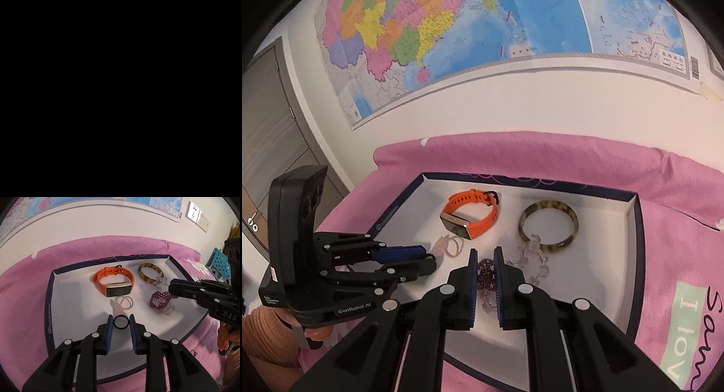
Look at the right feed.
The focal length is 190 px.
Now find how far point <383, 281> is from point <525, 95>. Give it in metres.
Around 0.270 metres

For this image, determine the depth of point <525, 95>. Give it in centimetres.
Around 21.7 centimetres

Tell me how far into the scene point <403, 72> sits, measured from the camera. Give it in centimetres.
Around 26.8 centimetres

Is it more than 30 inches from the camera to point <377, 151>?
No

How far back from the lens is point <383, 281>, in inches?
Around 4.8 inches

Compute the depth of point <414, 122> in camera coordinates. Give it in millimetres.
Around 364 millimetres

